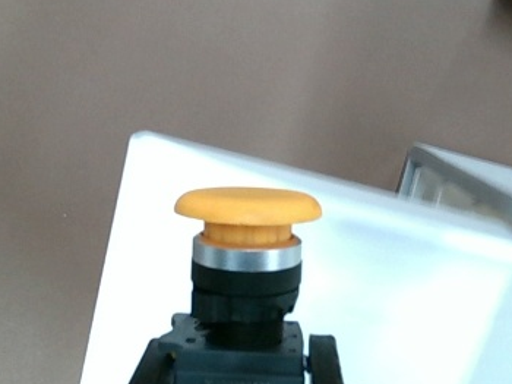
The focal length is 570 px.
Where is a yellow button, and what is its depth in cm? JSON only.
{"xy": [240, 216], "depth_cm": 14.7}
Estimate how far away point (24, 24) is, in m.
0.459
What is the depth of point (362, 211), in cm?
22.7
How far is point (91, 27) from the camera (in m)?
0.458
